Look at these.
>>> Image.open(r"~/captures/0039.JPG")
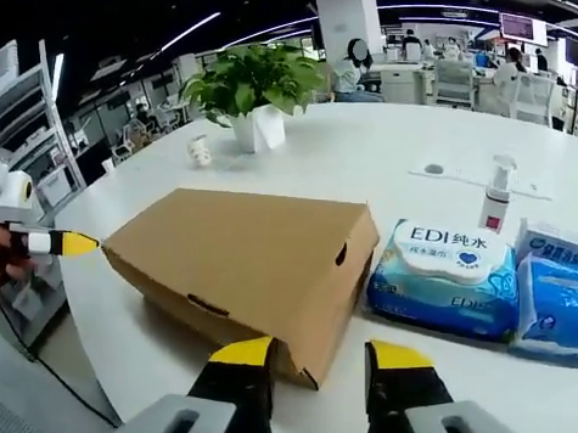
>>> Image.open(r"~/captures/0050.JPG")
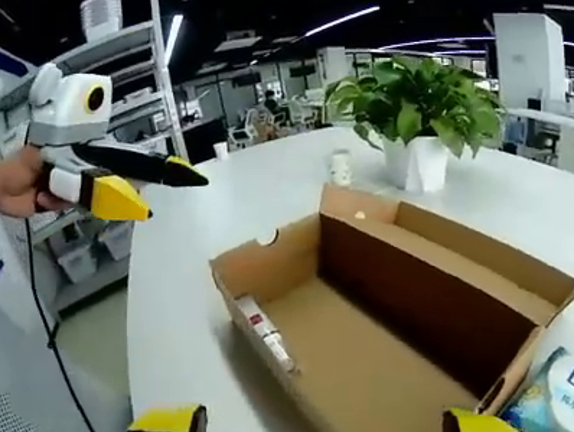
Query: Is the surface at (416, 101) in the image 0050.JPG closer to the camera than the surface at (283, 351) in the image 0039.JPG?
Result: no
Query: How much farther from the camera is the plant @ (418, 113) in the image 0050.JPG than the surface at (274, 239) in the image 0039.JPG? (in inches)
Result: 12.1
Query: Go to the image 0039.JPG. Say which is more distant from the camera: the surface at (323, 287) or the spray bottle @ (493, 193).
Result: spray bottle @ (493, 193)
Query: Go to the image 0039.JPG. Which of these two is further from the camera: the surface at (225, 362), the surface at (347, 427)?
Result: surface at (347, 427)
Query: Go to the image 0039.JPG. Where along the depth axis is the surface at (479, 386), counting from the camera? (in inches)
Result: 5.3
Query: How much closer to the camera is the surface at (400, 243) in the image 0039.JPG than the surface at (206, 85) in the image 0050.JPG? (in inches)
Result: 217.4
